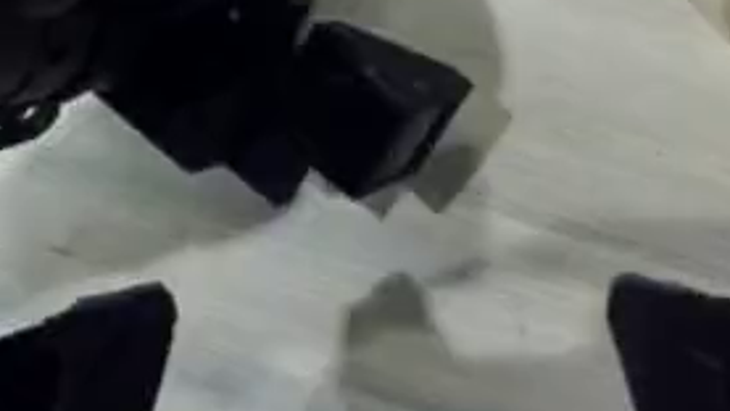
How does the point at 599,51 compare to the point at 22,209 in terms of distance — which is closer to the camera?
the point at 599,51

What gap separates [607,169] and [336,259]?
0.119 metres

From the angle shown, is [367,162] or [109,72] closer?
[109,72]

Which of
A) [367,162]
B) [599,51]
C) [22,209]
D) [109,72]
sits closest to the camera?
[109,72]

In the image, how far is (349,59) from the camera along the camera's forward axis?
11.02 inches

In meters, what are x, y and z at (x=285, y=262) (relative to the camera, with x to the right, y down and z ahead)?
(-0.034, 0.024, 0.412)

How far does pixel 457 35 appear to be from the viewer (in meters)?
0.406

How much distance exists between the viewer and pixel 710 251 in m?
0.390

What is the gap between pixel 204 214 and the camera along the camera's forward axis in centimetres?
41.7

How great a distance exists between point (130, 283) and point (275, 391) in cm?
7.9

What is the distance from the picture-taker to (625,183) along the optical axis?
0.395 meters

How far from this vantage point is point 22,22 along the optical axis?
21.2 cm

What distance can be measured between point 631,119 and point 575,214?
0.045 metres

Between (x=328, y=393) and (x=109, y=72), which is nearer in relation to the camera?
(x=109, y=72)

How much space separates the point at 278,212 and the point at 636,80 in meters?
0.159

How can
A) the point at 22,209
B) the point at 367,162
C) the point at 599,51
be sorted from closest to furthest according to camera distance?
the point at 367,162 < the point at 599,51 < the point at 22,209

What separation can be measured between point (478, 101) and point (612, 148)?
2.31 inches

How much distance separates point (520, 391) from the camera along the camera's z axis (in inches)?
15.65

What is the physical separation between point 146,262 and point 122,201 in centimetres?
2.8

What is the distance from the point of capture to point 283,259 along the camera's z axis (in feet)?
1.351

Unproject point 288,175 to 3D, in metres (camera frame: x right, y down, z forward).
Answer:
(-0.024, -0.009, 0.300)

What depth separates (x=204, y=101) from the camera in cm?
27.8

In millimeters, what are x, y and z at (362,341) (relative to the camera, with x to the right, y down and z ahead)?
(-1, 58, 406)
